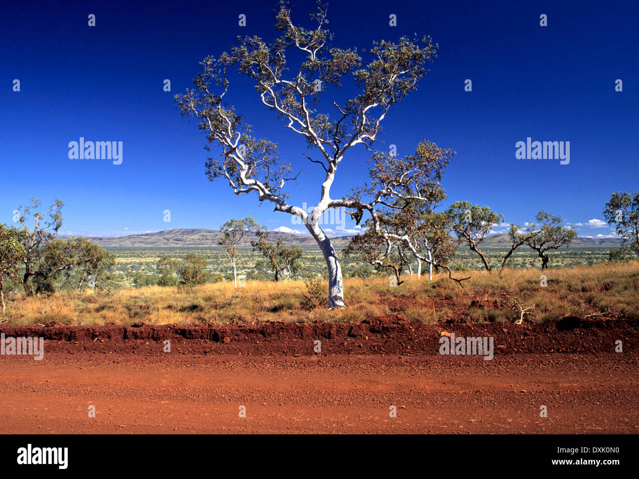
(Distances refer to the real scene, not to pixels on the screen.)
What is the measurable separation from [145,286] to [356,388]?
74.0 feet

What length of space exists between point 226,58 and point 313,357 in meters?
10.0

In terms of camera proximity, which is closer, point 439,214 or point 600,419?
point 600,419

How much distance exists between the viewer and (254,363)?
5.70 meters

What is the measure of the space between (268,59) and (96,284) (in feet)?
52.9

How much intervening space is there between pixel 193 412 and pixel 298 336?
9.06ft

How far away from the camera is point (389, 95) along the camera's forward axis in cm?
1092

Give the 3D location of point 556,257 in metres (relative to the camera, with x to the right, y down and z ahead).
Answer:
(35.79, 2.66, 50.39)

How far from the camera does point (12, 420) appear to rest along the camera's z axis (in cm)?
399

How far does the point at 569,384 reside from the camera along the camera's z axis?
4.56 meters

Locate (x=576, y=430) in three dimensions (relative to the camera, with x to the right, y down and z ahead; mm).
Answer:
(2718, 2022, 3536)

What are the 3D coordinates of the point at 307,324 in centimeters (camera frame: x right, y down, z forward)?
(-25, 176, 686)

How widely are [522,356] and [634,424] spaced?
200cm

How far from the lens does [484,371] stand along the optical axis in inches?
202

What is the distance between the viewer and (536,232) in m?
21.6

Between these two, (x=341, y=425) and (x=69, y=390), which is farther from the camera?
(x=69, y=390)

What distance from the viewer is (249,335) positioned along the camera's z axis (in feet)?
22.0

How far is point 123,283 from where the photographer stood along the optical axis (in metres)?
27.9

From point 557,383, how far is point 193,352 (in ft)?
19.3

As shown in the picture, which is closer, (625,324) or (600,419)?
(600,419)

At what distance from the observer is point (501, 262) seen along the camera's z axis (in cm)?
4171
